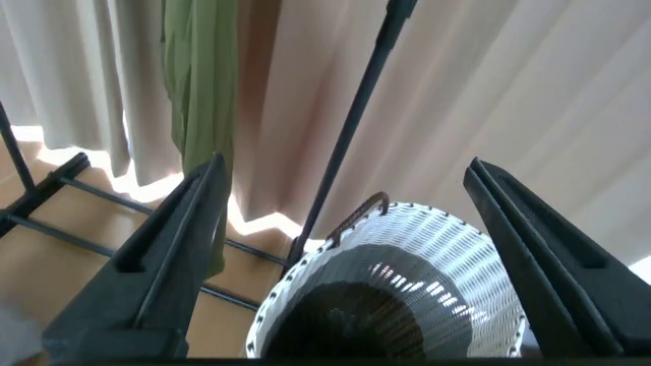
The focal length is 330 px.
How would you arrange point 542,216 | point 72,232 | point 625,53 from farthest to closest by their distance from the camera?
point 72,232 > point 625,53 > point 542,216

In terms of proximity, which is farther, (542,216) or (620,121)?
(620,121)

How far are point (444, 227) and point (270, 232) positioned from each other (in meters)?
0.51

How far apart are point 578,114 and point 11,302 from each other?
1.27 meters

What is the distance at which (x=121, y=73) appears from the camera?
2.613 feet

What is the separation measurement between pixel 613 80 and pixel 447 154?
33.7 centimetres

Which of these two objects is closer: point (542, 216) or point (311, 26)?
point (542, 216)

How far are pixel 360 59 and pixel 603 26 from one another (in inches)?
16.64

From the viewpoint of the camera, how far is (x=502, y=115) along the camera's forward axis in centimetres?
71.1

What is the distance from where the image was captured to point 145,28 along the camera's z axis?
705mm

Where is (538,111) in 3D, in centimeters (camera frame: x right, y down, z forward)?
(44.9, -15.1, 69.3)

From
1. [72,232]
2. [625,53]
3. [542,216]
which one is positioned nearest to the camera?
[542,216]

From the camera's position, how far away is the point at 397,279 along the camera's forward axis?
0.83 m

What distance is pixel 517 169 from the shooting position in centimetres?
80.0

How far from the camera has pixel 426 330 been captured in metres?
0.79

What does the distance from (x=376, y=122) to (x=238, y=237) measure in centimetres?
50.6

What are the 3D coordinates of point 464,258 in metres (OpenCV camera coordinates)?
(0.289, 0.160, 0.689)

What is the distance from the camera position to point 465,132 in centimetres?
75.1

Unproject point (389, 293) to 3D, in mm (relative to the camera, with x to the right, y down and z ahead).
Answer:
(163, 289, 854)

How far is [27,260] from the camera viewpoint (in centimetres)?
74.7

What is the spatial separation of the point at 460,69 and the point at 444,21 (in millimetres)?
104

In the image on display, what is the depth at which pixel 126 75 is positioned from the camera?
801 millimetres
